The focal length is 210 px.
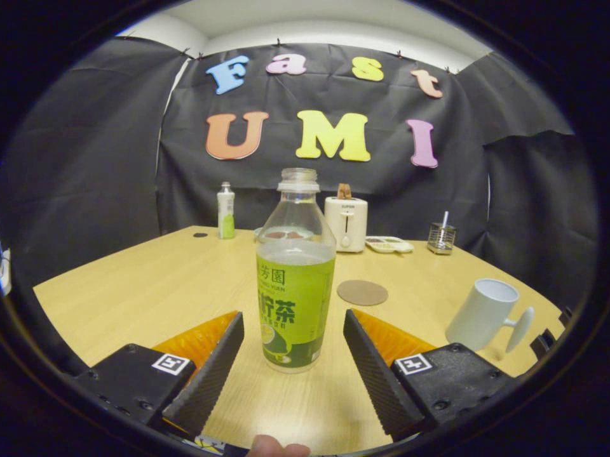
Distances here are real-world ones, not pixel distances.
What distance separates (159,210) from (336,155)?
901 millimetres

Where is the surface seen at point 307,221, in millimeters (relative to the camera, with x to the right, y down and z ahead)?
(2, -5, 139)

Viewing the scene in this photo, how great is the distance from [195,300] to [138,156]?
863mm

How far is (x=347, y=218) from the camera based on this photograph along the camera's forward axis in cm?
54.8

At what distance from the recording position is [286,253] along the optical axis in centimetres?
13.1

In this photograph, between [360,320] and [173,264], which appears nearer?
[360,320]

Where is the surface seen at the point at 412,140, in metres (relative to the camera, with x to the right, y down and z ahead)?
(0.529, -0.494, 0.808)

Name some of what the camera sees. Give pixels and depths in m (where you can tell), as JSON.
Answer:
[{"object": "white mug", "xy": [482, 314]}, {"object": "flat tray", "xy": [388, 244], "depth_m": 0.604}, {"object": "white toaster", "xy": [346, 222], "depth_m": 0.552}, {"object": "uncapped clear bottle", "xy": [295, 279]}, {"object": "round brown coaster", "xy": [362, 292], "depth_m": 0.337}, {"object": "small green-labelled bottle", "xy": [226, 211], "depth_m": 0.637}]

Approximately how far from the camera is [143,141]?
637 millimetres

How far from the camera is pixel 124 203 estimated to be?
0.611 m

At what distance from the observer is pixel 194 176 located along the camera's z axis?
831 millimetres

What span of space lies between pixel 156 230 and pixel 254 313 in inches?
34.63

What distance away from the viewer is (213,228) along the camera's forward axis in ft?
2.648

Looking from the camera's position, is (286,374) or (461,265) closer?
(286,374)

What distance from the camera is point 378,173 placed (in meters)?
0.848

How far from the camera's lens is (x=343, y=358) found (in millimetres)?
177

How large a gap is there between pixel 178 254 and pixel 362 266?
1.518 ft

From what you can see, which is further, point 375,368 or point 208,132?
point 208,132
